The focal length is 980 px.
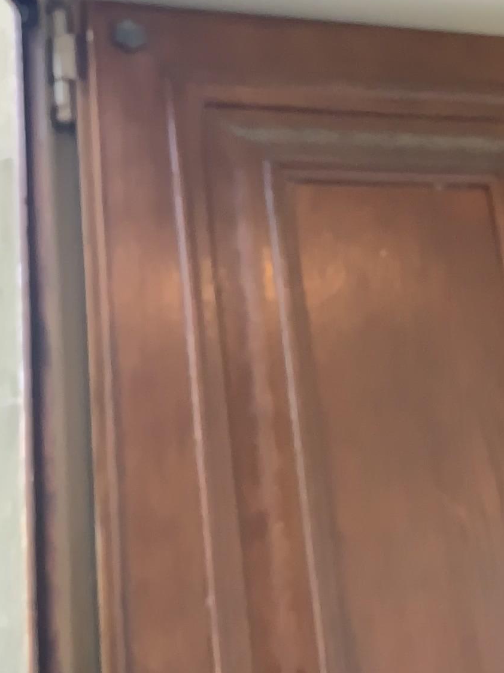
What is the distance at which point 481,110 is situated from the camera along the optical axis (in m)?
1.94

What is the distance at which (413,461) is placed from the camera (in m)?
1.66

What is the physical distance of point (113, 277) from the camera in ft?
5.41

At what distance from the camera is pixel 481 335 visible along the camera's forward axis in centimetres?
177

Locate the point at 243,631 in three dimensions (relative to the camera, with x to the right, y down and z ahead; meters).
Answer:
(-0.01, 0.45, 1.50)

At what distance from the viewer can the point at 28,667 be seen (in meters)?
1.54

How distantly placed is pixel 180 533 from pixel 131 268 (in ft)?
1.48

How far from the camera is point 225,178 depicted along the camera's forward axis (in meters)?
1.75

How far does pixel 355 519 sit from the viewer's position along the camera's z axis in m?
1.60

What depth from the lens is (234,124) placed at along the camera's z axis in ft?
5.87

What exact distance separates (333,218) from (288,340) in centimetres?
26

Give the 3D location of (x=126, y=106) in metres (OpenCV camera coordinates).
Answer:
(-0.22, -0.41, 1.75)

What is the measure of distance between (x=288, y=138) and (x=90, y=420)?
0.64 metres

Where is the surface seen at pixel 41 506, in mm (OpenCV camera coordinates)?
(-354, 286, 1657)

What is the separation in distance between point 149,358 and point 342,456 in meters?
0.36

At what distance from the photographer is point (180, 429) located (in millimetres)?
1573
